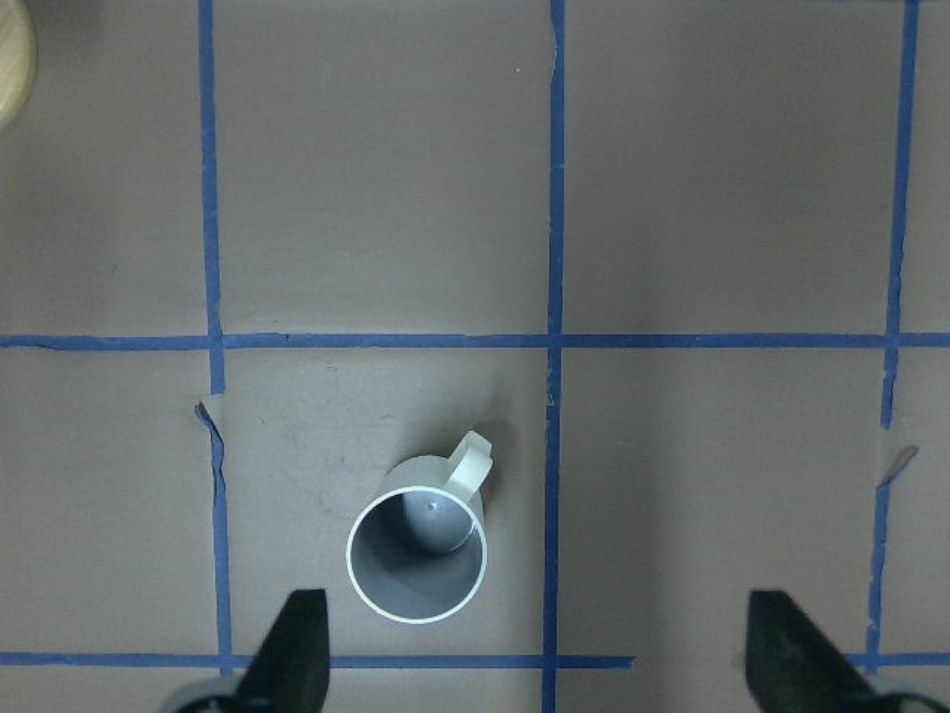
For the fingers to line up with the cup seen at (417, 545), the hand should shift 57 millimeters to the left.
Moving straight along its axis, the tool tip reaches the level of the cup seen at (417, 545) after 329 millimeters.
